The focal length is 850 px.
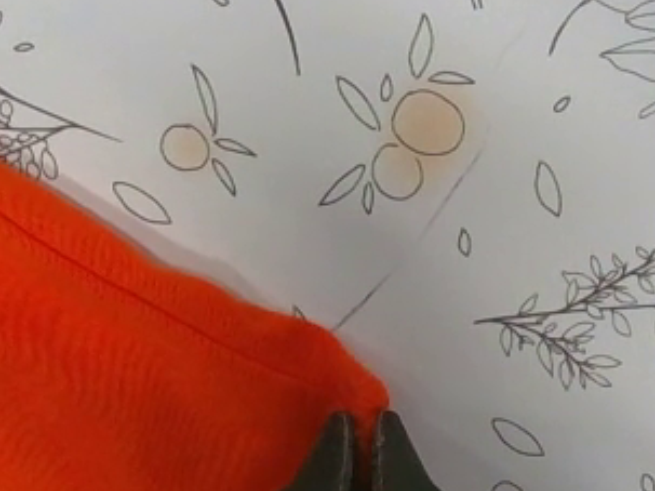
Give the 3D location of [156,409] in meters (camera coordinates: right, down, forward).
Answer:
(-0.030, 0.029, 0.151)

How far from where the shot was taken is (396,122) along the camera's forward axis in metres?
0.15

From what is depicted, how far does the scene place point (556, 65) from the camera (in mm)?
150

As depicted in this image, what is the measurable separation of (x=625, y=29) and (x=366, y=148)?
0.05 metres

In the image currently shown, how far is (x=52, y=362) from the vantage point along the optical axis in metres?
0.15

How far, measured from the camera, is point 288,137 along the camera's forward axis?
0.493 ft

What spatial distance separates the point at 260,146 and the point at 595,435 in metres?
0.08

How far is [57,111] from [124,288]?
3.2 cm

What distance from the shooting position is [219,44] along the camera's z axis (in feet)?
0.49

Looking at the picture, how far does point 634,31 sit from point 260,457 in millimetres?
101

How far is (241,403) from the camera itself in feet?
0.49

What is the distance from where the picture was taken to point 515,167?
0.494ft

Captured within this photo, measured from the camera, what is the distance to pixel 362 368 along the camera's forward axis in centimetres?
15.0

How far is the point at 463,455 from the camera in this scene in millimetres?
152

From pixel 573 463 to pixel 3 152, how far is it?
0.12 m

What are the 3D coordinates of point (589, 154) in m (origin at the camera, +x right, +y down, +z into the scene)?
(0.047, -0.016, 0.151)

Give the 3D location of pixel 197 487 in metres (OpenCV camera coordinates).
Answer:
(-0.024, 0.044, 0.153)
